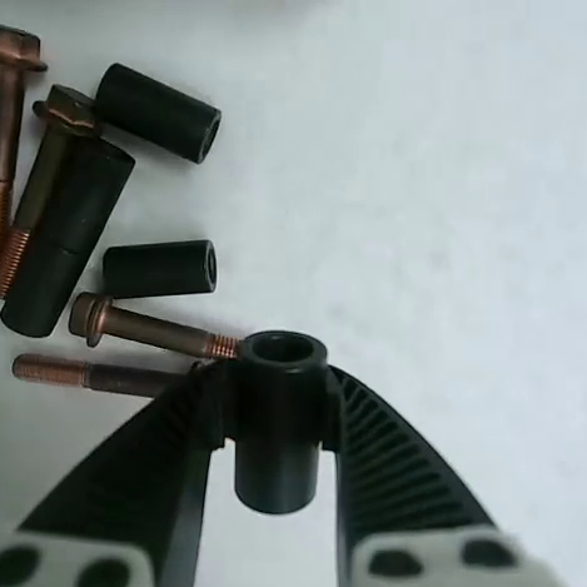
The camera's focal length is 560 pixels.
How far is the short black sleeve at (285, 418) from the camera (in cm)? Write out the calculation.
Actual size: about 4.1 cm
Endpoints: (285, 332), (285, 513)
Size in the image = 513 - 332 = 181 px
Distance = focal length * actual size / size in the image = 560 * 4.1 / 181 = 12.7 cm
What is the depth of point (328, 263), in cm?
19.2
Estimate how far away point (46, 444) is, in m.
0.22
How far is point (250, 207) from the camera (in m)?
0.19
